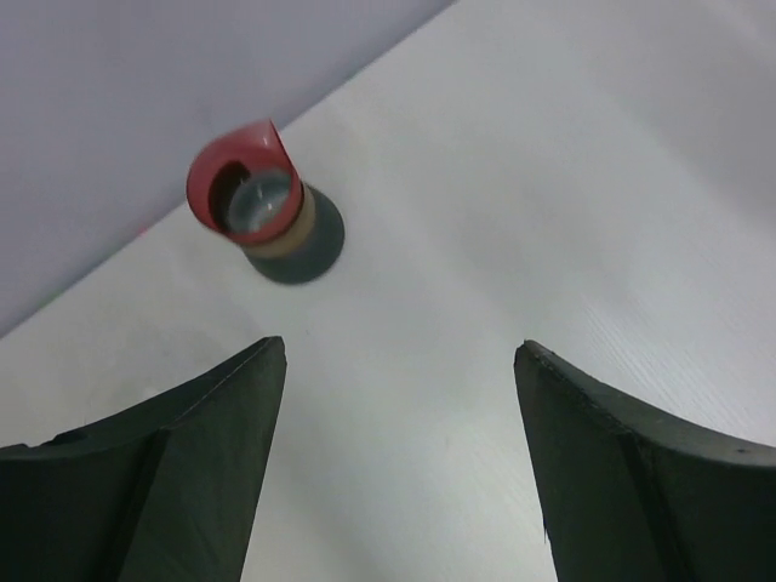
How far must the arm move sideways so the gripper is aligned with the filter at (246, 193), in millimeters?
108 mm to the left.
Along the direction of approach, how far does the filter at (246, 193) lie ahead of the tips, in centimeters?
Approximately 19 cm.
